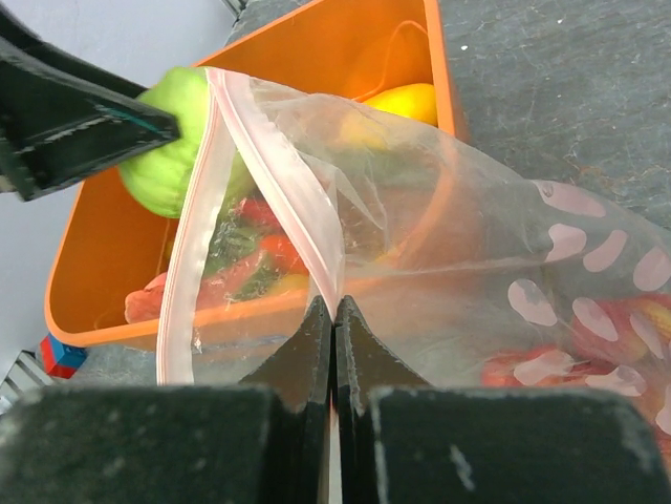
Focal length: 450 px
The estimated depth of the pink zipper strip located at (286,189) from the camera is 13 centimetres.
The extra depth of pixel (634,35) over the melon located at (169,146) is 15 centimetres.
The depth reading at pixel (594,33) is 43 centimetres.
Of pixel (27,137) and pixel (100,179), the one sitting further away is pixel (100,179).
